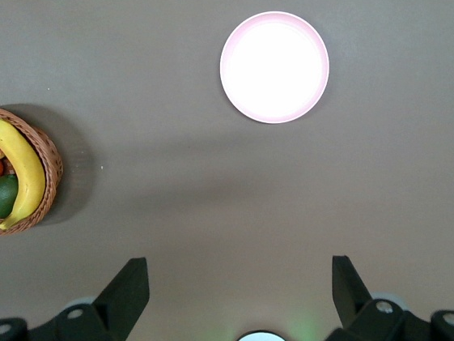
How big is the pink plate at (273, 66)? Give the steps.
Real size ≈ 19.7 cm
Opposite edges: (274, 11), (274, 123)
Apparent size = 123 - 11 = 112 px
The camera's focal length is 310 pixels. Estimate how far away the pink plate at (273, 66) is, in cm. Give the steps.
Distance from the camera = focal length * real size / apparent size = 310 * 19.7 / 112 = 54.5 cm
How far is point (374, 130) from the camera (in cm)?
60.4
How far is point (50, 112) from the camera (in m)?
0.61
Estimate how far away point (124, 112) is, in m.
0.61
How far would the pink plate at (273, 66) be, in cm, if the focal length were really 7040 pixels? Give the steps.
Distance from the camera = focal length * real size / apparent size = 7040 * 19.7 / 112 = 1238.3 cm
